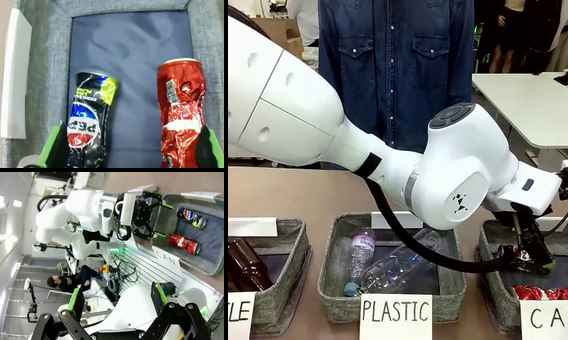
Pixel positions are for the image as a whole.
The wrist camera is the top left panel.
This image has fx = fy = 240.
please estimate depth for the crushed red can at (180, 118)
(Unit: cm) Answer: 22.9 centimeters
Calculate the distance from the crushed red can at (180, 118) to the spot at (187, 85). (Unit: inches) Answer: 1.4 inches
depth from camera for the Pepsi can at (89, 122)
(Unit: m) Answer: 0.245 meters
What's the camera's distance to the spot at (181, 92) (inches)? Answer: 9.3 inches
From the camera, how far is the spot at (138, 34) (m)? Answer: 0.302 meters
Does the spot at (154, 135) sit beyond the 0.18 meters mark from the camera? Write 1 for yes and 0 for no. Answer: 1
